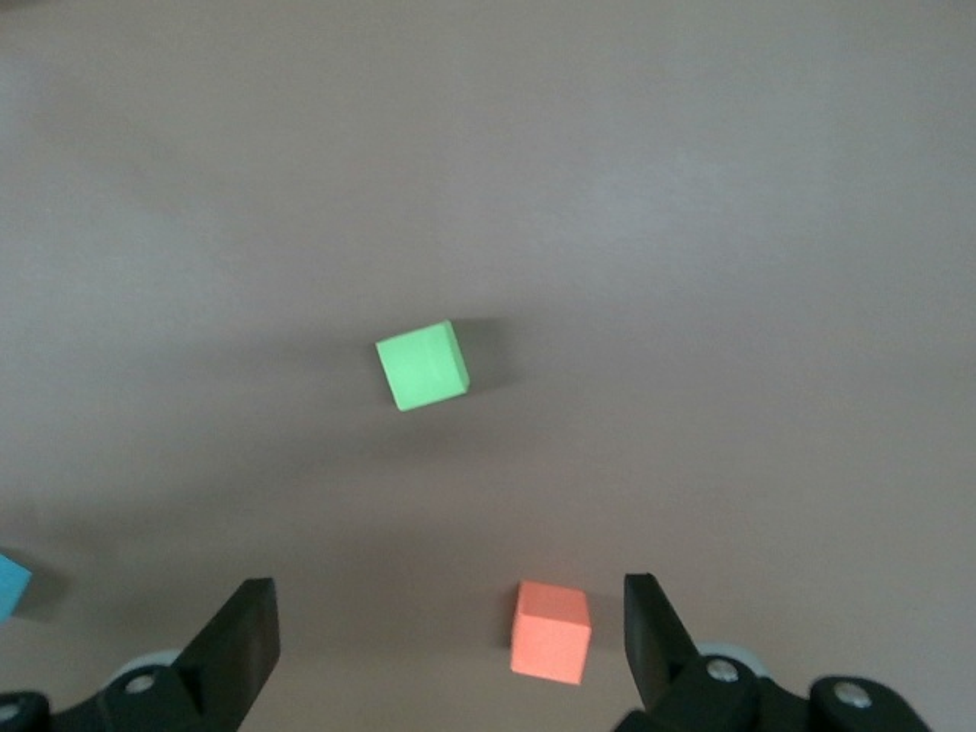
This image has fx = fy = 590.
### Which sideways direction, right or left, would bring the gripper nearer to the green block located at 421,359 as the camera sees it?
left

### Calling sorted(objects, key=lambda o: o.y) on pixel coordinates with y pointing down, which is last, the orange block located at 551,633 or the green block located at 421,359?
the orange block

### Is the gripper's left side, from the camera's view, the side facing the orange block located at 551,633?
no

